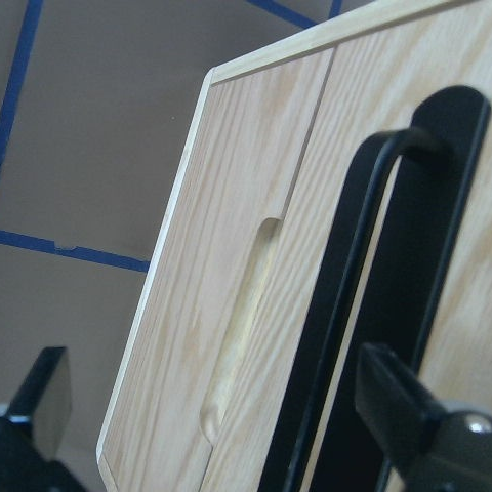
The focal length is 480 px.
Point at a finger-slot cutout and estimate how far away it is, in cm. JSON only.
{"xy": [246, 328], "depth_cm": 26.1}
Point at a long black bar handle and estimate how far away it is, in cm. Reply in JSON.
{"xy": [349, 298], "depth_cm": 15.2}
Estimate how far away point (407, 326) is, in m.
0.155
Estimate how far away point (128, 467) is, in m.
0.338
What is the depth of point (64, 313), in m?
0.373
